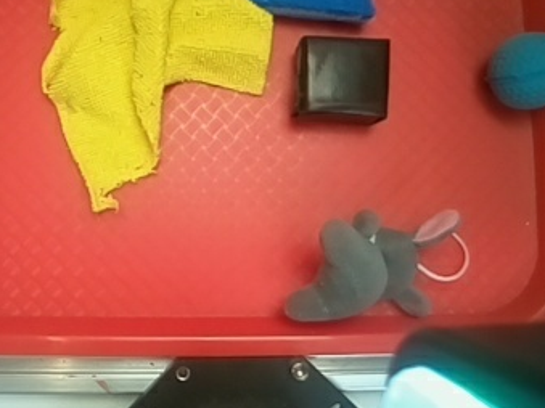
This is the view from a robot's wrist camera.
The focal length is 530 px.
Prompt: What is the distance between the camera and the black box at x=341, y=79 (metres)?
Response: 0.283 m, roughly.

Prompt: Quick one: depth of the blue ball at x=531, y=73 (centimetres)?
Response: It's about 28.8 cm away.

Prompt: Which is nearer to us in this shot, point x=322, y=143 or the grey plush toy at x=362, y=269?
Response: That's the grey plush toy at x=362, y=269.

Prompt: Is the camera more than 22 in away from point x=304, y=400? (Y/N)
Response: N

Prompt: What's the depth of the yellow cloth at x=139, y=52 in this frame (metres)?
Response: That's 0.268 m.

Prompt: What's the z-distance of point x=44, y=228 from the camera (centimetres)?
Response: That's 27.6 cm.

